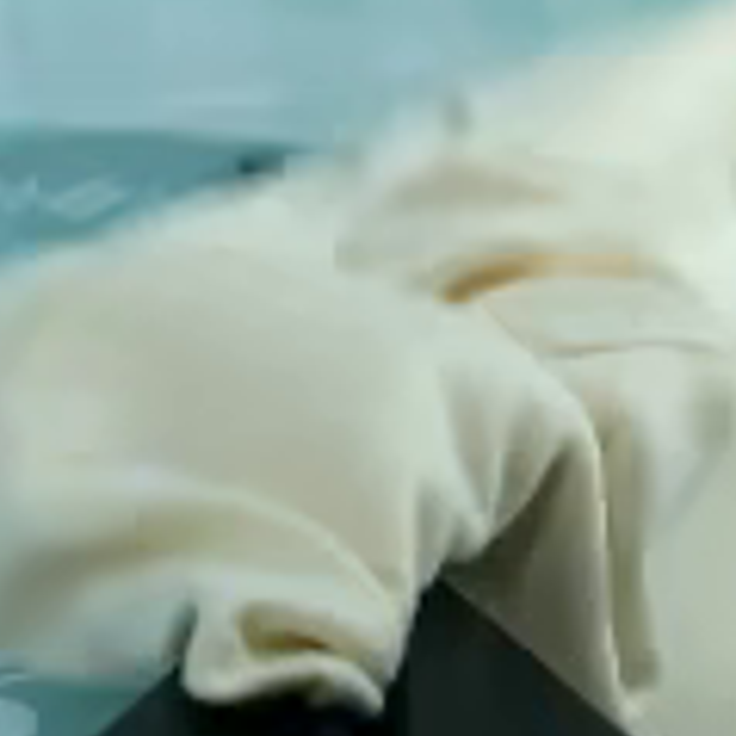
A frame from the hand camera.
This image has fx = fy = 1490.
Tell me if the spot at (64, 114) is farther away than the spot at (380, 58). Yes or no?
No.
Depth of the spot at (262, 163) from the viewer? Report lengths in mm. A rough figure will do. Write numbers in words.
Four hundred four millimetres.
For the spot at (27, 720) and the spot at (207, 71), which is farther from the camera?
The spot at (207, 71).
What's the z-distance of the spot at (9, 207) from the camera? Report lengths in mm. A rough figure will do. Write numbers in words.
Three hundred fifty-eight millimetres.
Camera-to-spot at (52, 3) range? Report lengths in mm. A rough figure will do. Write numbers in words.
Three hundred seventy-six millimetres.
The spot at (27, 720) from the spot at (64, 114), distance? Report lengths in mm. A rough figure will do. Write numbers in words.
One hundred forty-eight millimetres.
